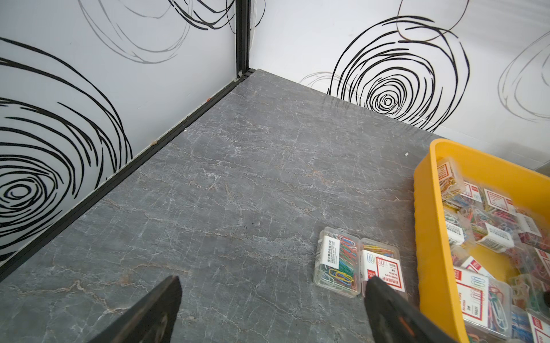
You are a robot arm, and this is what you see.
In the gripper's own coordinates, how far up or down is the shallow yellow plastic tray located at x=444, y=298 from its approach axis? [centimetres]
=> down 10.1
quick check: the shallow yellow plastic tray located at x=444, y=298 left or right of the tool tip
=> right
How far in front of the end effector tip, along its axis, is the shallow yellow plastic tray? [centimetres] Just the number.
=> 5.5
